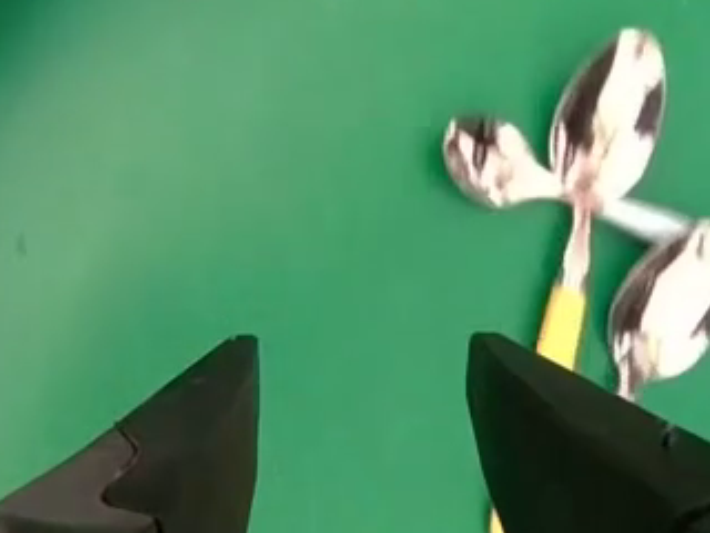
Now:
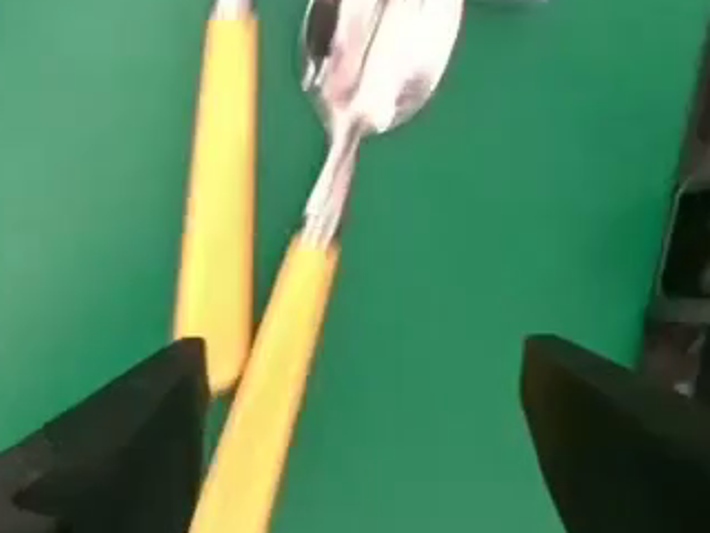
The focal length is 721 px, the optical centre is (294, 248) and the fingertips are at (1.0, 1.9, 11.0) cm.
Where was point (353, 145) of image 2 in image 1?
[637, 390]
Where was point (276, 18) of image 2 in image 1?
[596, 293]
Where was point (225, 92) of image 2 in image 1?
[558, 338]
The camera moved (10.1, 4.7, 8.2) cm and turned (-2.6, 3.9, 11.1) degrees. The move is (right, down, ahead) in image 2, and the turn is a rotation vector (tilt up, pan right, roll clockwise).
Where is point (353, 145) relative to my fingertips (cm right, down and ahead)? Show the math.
Match in image 1: (637, 390)
Lens distortion: small
Corrected for the turn = (637, 390) rotated by (2.6, -3.9, -11.1) degrees = (594, 291)
Parallax in x = 594 - 353 = 241 px
Pixels from centre = 594 - 294 = 300 px
Depth = (focal length * move right - pixels from centre * move ahead) / parallax = (721 * 10.1 - 300 * 8.2) / 241 = (7282.1 - 2460) / 241 = 4822.1 / 241 = 20.0 cm
Right of the camera = (x - centre x) * depth / focal length = (353 - 294) * 20.0 / 721 = 1.6 cm
Down from the camera = (y - centre y) * depth / focal length = (145 - 248) * 20.0 / 721 = -2.9 cm
Offset = (right, down, depth) - fingertips = (1.6, -2.9, 20.0) - (1.0, 1.9, 11.0) = (0.6, -4.8, 9.0) cm
Would closing now pinch that exact spot? no
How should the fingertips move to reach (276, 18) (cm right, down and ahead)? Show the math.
Match in image 1: (596, 293)
Lens distortion: small
Corrected for the turn = (596, 293) rotated by (2.6, -3.9, -11.1) degrees = (540, 207)
Parallax in x = 540 - 276 = 264 px
Pixels from centre = 540 - 294 = 246 px
Depth = (focal length * move right - pixels from centre * move ahead) / parallax = (721 * 10.1 - 246 * 8.2) / 264 = (7282.1 - 2017.2) / 264 = 5264.9 / 264 = 19.9 cm
Right of the camera = (x - centre x) * depth / focal length = (276 - 294) * 19.9 / 721 = -0.5 cm
Down from the camera = (y - centre y) * depth / focal length = (18 - 248) * 19.9 / 721 = -6.3 cm
Offset = (right, down, depth) - fingertips = (-0.5, -6.3, 19.9) - (1.0, 1.9, 11.0) = (-1.5, -8.2, 8.9) cm
Would closing now pinch that exact spot? no
